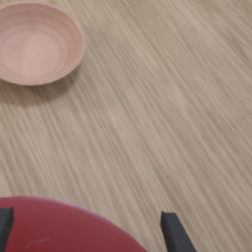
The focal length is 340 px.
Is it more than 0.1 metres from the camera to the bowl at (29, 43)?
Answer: Yes
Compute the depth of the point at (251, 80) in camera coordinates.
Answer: Depth: 0.307 metres.
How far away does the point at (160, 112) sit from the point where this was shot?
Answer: Roughly 0.270 metres from the viewpoint.
